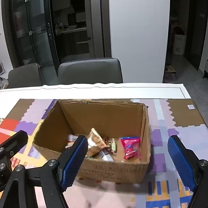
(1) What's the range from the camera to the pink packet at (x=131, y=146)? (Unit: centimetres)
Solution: roughly 32.8 cm
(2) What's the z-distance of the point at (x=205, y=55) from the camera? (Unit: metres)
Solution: roughly 1.753 m
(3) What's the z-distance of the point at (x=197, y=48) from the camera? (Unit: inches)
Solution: roughly 81.3 in
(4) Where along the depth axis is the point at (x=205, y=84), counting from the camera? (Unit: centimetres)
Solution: roughly 175.8 cm
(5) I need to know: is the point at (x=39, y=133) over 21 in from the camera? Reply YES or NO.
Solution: NO
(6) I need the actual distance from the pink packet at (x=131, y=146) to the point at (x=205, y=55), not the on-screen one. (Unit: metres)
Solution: roughly 2.556 m
